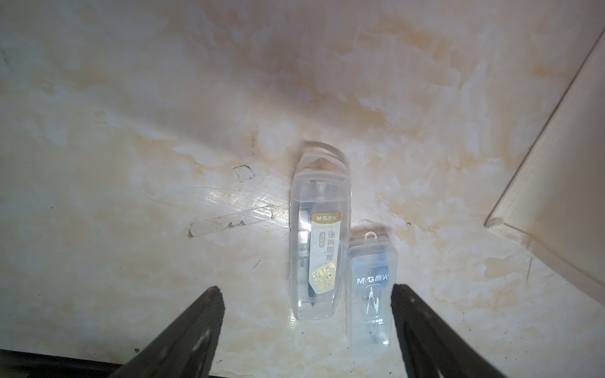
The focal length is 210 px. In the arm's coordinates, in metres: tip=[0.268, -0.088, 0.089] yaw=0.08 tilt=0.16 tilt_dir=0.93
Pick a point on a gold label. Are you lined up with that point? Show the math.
Gold label: at (319, 252)
Going straight down, the gripper lands at: (294, 224)
Gap right in the picture ≈ 0.018 m
Gap up in the picture ≈ -0.023 m
Picture right, in the arm's axes = (cos(yaw), sin(yaw)) = (cos(0.08), sin(0.08)) = (0.997, 0.080)
Picture up, in the arm's axes = (-sin(yaw), cos(yaw)) = (-0.080, 0.997)
Move = gap right × picture right + gap up × picture up = 0.018 × (0.997, 0.080) + (-0.023) × (-0.080, 0.997) = (0.020, -0.021) m
Goal = tip + move = (0.268, -0.088) + (0.020, -0.021) = (0.288, -0.109) m
Distance to move = √(0.020² + (-0.021)²) = 0.029 m
Lined up (within 0.02 m)? 0.029 ≥ 0.02, so no
